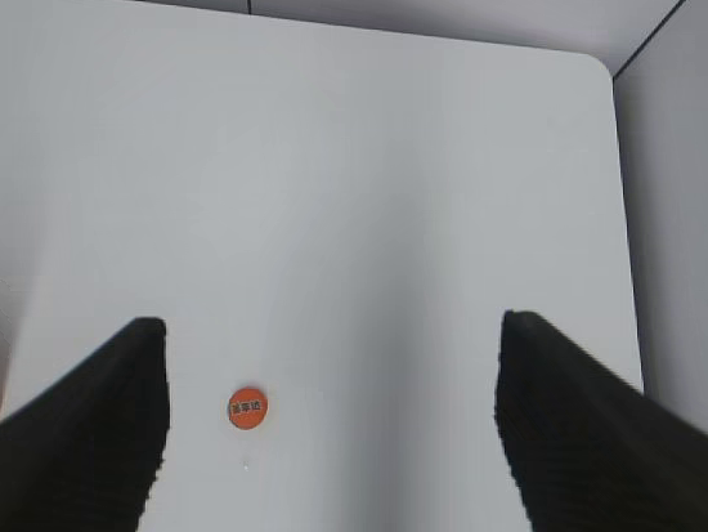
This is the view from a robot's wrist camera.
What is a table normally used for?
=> Putting things on, working or eating
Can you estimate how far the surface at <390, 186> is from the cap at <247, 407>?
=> 8.6 inches.
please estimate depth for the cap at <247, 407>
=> 19.4 inches.
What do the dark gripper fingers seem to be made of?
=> They seem to be made of black plastic or rubber.
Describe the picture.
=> A small round orange-red object with dark markings lies on a plain white surface, with two blurry black gripper fingers reaching in from the bottom corners.
